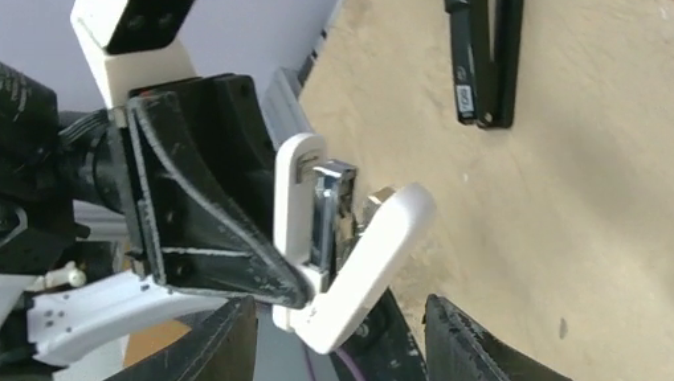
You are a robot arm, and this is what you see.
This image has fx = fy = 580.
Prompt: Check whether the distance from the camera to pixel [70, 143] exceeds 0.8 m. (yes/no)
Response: No

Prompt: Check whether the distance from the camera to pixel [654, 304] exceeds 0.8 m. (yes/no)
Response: No

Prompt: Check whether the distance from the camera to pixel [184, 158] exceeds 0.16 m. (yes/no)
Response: Yes

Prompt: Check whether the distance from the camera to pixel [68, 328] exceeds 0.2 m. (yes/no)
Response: Yes

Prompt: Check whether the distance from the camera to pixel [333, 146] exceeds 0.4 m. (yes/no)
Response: Yes

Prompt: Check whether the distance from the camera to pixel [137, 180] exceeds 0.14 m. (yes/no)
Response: Yes

